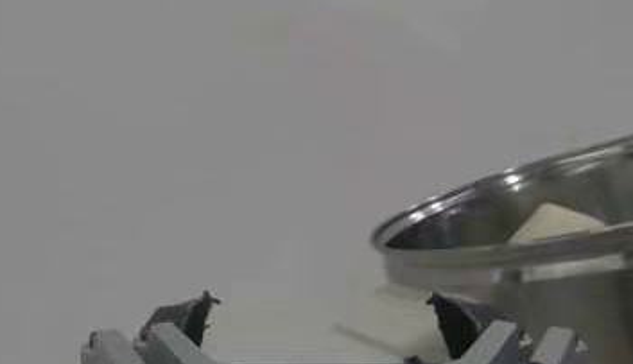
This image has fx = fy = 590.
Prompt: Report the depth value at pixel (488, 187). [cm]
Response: 45.9

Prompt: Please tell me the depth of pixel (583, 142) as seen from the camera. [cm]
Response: 75.1

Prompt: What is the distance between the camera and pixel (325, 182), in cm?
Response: 64.3

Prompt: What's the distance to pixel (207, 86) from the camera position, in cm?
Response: 60.4

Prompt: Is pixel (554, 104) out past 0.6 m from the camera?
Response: yes

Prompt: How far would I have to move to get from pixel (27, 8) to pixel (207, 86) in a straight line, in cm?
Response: 18.6

